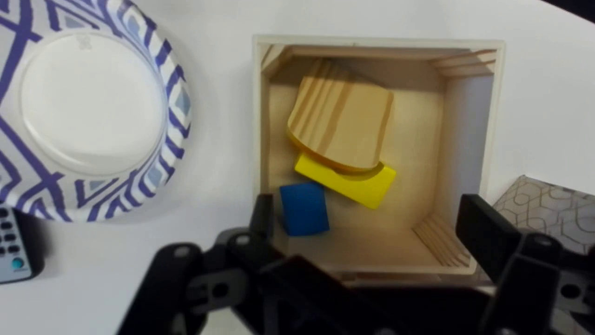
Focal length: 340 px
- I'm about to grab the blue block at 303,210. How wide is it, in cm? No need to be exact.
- approx. 3 centimeters
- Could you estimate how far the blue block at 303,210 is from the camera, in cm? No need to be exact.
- approx. 23 centimeters
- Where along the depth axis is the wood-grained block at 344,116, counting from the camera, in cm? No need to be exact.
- approx. 21 centimeters
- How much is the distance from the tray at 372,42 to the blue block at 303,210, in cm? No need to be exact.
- approx. 11 centimeters
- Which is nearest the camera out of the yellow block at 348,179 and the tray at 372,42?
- the tray
